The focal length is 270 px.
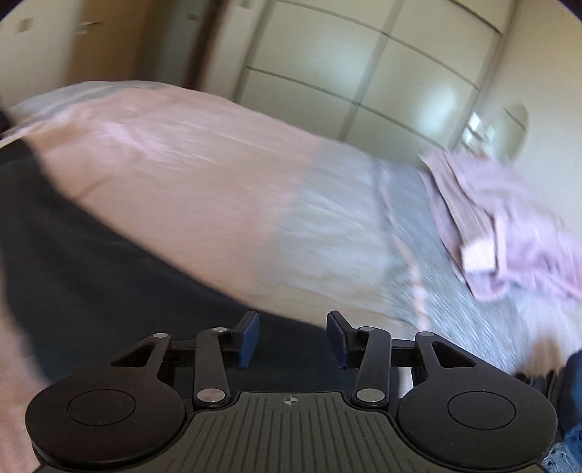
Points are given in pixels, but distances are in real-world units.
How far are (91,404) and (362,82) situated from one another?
6.298 feet

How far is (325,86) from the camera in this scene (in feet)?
5.147

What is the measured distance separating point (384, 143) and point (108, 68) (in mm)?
2010

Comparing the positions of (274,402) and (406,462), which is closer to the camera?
(406,462)

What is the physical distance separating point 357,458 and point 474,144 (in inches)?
81.27

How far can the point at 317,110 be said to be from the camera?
65.81 inches

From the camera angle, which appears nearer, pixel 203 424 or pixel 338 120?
pixel 203 424

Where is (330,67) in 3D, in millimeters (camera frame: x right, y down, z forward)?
(236, -1207, 1491)

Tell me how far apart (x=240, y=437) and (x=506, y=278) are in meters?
0.696

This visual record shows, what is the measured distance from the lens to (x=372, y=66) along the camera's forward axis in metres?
1.425

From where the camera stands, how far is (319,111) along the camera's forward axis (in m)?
1.673

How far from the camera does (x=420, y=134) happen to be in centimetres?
159.0

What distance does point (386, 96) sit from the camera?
4.965 ft

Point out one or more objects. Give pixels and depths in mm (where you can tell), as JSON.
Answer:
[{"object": "wardrobe", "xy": [364, 73], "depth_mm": 1464}, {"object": "dark garment", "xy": [109, 262]}, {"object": "grey cover", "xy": [346, 237]}, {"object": "pink sheet", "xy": [182, 175]}]

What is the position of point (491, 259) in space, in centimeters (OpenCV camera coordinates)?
(47.6, 2.1, 53.0)

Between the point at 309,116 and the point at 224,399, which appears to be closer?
the point at 224,399

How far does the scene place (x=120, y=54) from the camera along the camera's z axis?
4.013ft

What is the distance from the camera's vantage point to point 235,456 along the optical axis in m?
0.039
